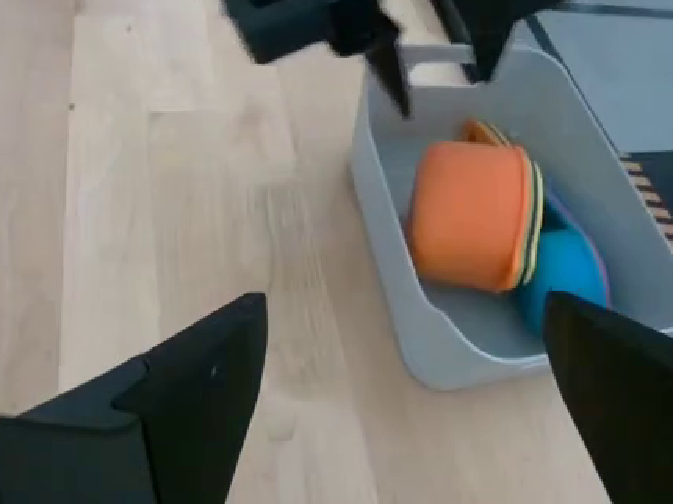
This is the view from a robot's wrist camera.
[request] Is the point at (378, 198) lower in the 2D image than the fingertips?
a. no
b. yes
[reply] a
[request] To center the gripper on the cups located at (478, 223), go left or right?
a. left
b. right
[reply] b
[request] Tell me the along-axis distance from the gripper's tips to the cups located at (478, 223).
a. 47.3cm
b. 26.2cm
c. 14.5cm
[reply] c
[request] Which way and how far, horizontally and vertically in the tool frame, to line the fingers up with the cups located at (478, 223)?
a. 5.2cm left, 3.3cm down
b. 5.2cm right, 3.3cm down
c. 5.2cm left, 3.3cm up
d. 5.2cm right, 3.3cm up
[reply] b
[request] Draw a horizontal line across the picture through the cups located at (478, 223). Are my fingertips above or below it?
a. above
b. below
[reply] b
